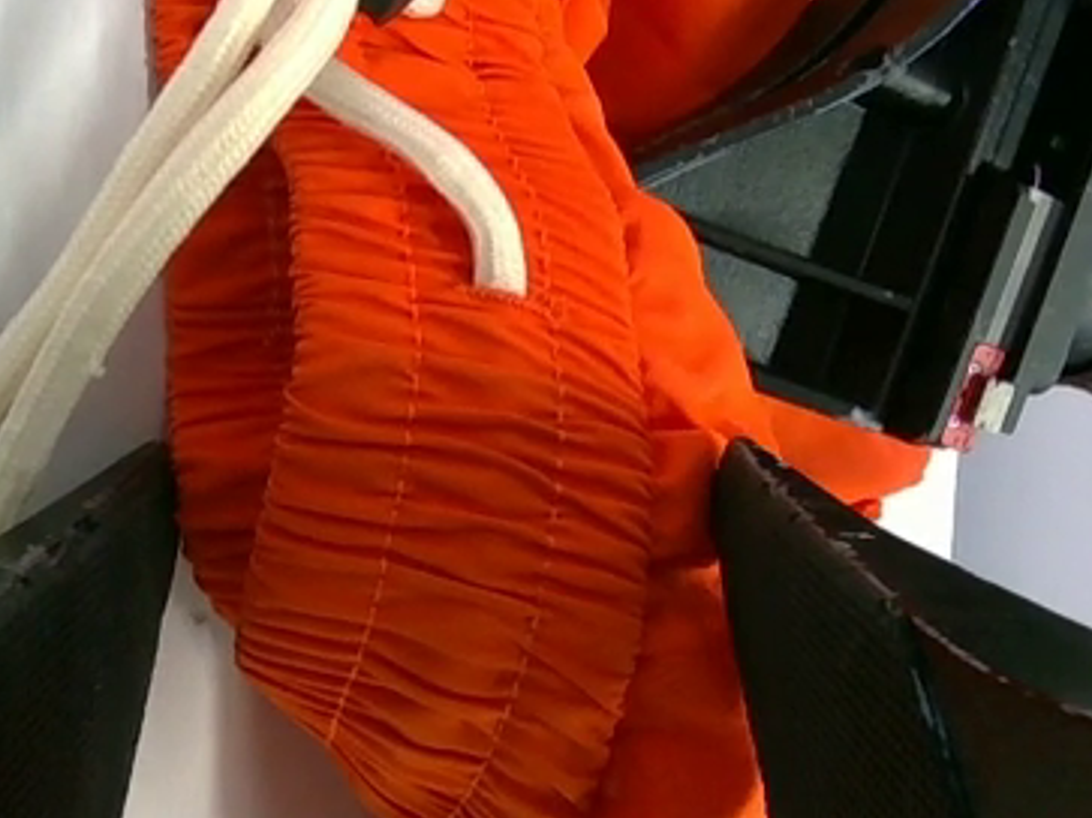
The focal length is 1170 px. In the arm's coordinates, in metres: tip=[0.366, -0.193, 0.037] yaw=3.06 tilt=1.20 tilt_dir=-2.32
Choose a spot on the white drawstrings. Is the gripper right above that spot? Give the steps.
White drawstrings: at (172, 202)
Where the gripper would land: (410, 468)
Gap right in the picture ~ -0.035 m
Gap up in the picture ~ 0.032 m
Picture right, in the arm's axes = (cos(yaw), sin(yaw)) = (cos(3.06), sin(3.06)) = (-0.997, 0.082)
Picture up, in the arm's axes = (-sin(yaw), cos(yaw)) = (-0.082, -0.997)
Move = gap right * picture right + gap up * picture up = -0.035 * (-0.997, 0.082) + 0.032 * (-0.082, -0.997) = (0.032, -0.035) m
New position = tip + move = (0.366, -0.193) + (0.032, -0.035) = (0.398, -0.228) m
Length of the move = sqrt(0.032**2 + (-0.035)**2) = 0.047 m
Lined up (within 0.02 m)? 0.047 >= 0.02, so no
